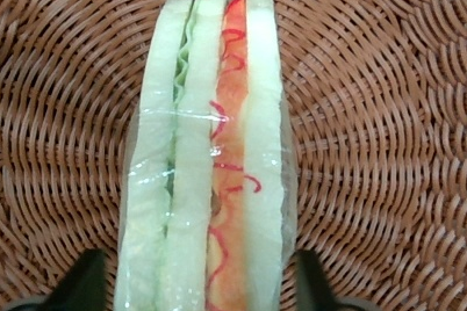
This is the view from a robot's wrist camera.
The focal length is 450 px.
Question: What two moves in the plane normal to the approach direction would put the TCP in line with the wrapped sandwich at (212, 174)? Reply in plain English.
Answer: 0.4cm right and 4.0cm up.

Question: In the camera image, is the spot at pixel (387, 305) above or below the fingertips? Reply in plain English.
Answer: The spot at pixel (387, 305) appears below the fingertips in the camera image.

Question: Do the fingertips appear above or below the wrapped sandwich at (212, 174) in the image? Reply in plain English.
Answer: In the image, the fingertips are below the wrapped sandwich at (212, 174).

